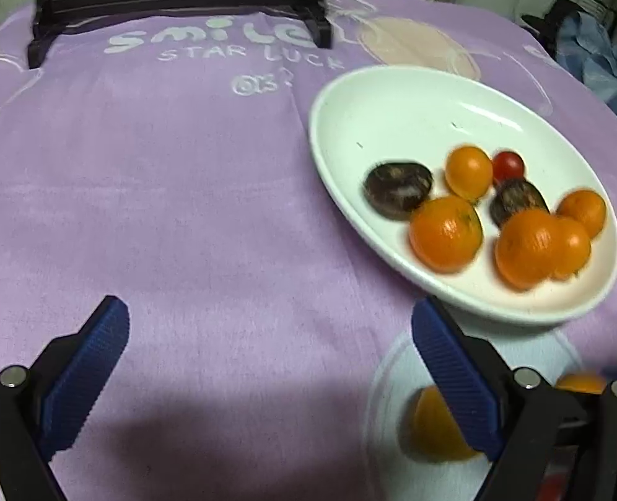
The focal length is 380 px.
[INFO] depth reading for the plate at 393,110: 12 in
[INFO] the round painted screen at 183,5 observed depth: 14 in
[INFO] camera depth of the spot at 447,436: 5 in
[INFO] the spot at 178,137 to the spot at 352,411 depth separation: 4 in
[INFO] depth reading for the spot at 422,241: 8 in
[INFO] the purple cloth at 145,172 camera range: 9 in
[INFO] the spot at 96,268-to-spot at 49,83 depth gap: 4 in
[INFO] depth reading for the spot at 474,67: 16 in
